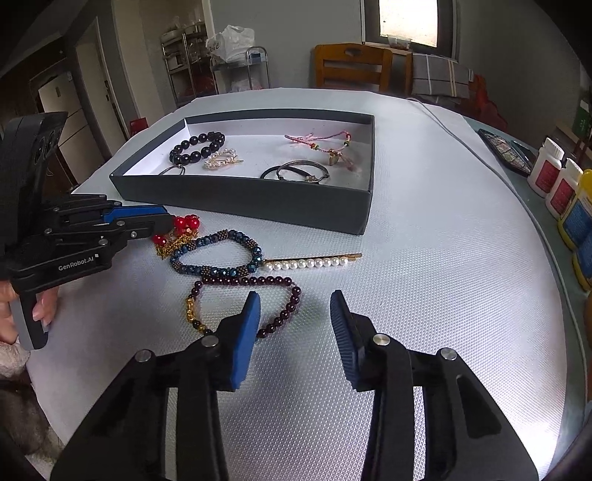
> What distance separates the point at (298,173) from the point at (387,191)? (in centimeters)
9.1 centimeters.
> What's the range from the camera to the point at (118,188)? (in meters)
0.220 meters.
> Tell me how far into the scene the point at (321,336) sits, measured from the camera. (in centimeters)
12.2 centimeters.
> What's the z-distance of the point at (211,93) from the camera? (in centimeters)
202.0 centimeters.
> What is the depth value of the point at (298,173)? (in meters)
0.223 meters.
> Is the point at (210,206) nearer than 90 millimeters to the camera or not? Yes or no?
No.
